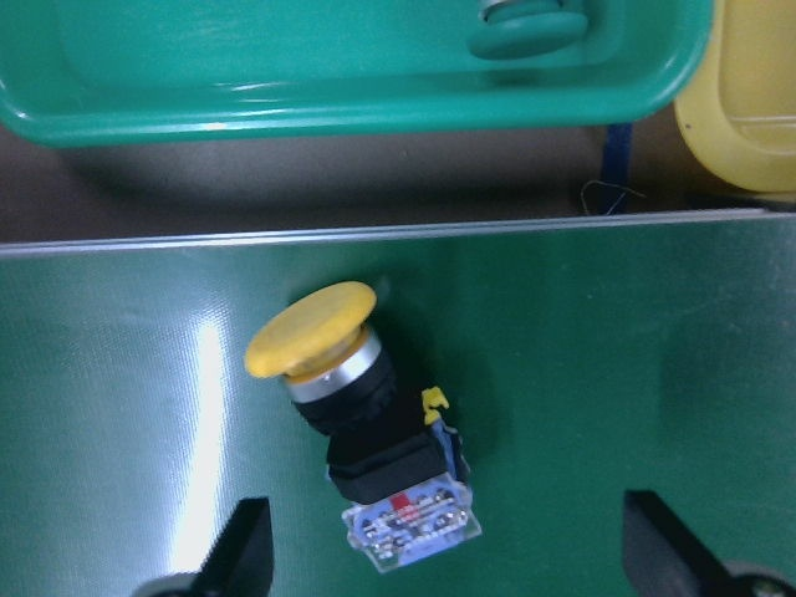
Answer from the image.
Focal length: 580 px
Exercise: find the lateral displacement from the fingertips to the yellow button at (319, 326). I'd say 33 millimetres left.
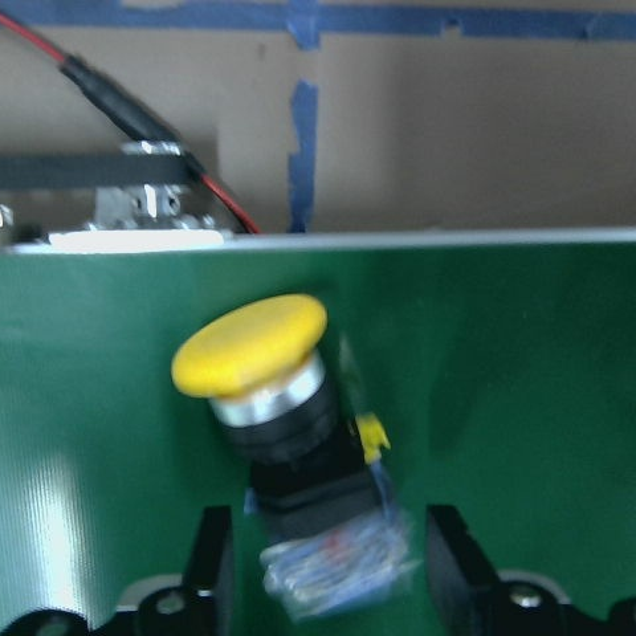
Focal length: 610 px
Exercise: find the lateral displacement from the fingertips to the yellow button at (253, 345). I'd say 19 millimetres left.
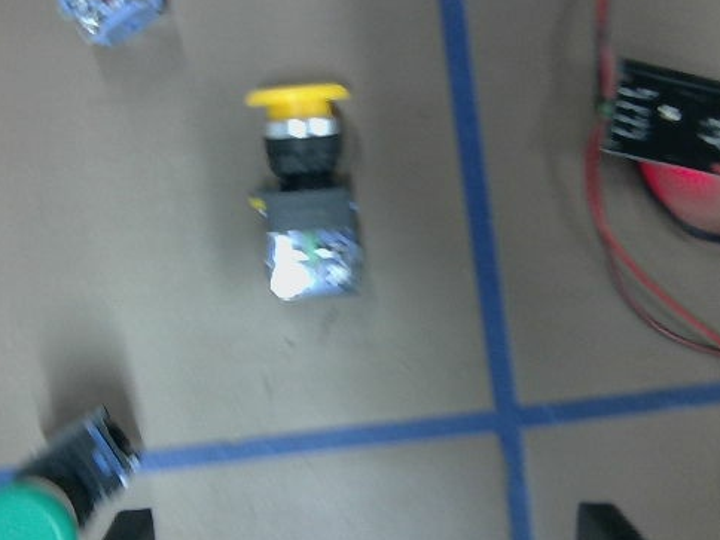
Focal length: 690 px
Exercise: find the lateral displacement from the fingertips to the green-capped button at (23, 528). I'd say 107 millimetres left.
